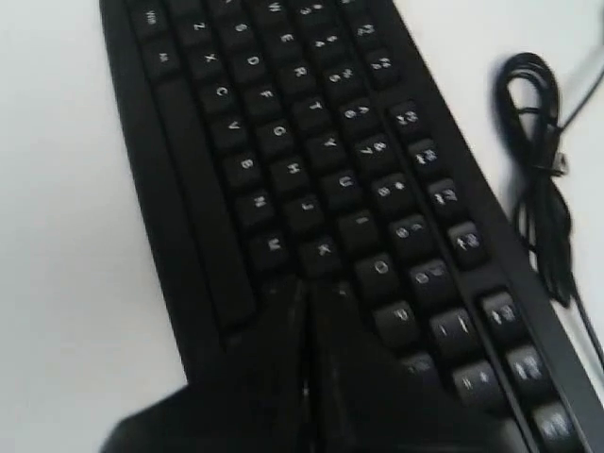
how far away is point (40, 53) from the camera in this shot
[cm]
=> 24.6 centimetres
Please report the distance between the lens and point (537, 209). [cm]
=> 19.4 centimetres
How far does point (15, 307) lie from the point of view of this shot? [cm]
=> 20.8 centimetres
